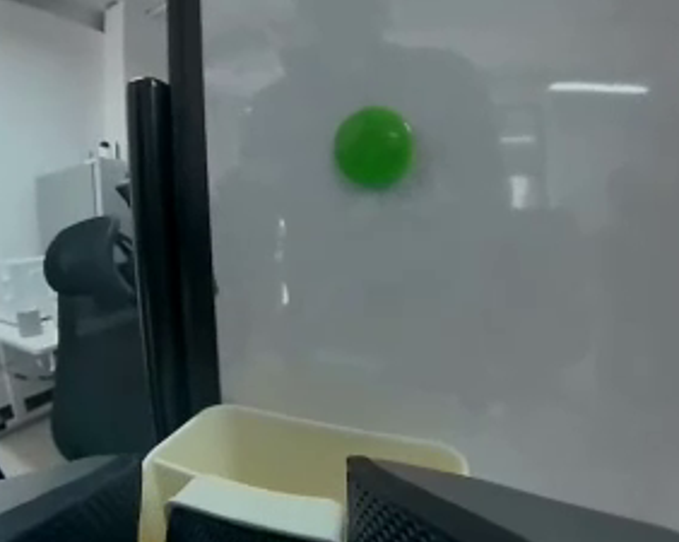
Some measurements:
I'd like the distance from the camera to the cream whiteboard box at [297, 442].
6.4 inches
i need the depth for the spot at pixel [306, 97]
5.8 inches
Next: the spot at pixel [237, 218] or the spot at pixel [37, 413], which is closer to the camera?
the spot at pixel [237, 218]
